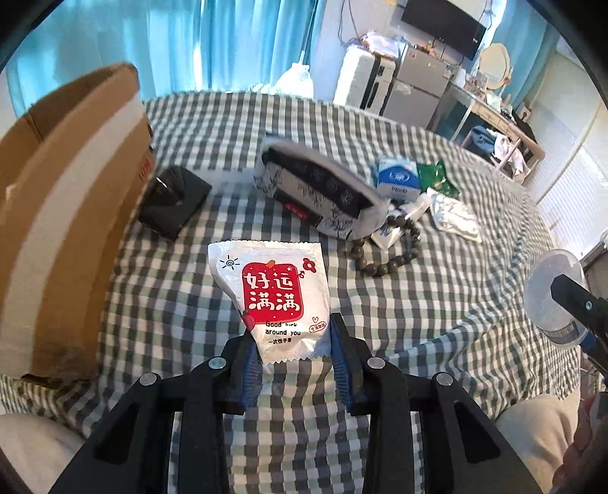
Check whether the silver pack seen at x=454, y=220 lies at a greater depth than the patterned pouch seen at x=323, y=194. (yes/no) Yes
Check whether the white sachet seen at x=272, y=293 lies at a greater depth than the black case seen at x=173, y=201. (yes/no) No
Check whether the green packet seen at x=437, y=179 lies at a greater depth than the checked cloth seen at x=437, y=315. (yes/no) Yes
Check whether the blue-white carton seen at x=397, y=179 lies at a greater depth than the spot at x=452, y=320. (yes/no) Yes
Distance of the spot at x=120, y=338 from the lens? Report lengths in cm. 15.9 cm
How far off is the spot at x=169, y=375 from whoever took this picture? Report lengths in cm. 15.6 cm
